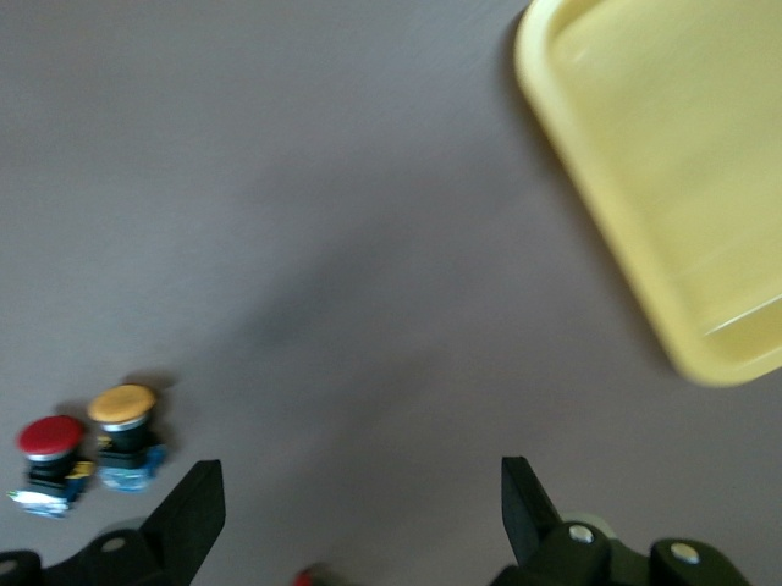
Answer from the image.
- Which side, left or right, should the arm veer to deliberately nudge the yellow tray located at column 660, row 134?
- right
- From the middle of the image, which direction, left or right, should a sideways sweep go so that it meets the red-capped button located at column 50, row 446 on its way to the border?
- left
